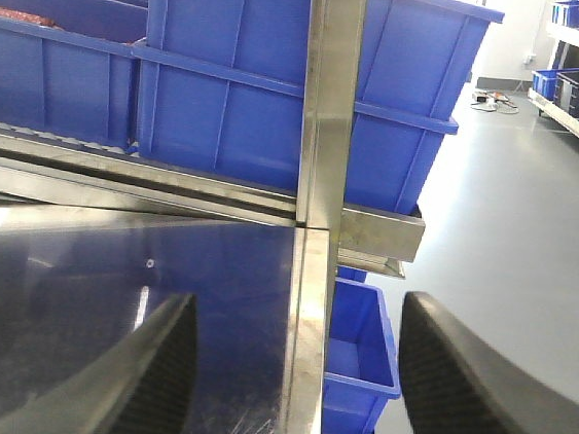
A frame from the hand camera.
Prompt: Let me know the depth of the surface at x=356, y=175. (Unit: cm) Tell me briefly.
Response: The distance from the camera to the surface at x=356, y=175 is 79.7 cm.

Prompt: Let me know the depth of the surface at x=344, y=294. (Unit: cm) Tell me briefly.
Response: The distance from the camera to the surface at x=344, y=294 is 137.5 cm.

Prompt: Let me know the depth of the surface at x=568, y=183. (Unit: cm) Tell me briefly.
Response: The distance from the camera to the surface at x=568, y=183 is 333.8 cm.

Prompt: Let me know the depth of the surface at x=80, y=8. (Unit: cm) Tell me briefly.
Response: The distance from the camera to the surface at x=80, y=8 is 105.8 cm.

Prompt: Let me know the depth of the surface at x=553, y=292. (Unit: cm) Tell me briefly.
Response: The distance from the camera to the surface at x=553, y=292 is 230.7 cm.

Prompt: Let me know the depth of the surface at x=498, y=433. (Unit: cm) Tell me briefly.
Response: The distance from the camera to the surface at x=498, y=433 is 7.1 cm.

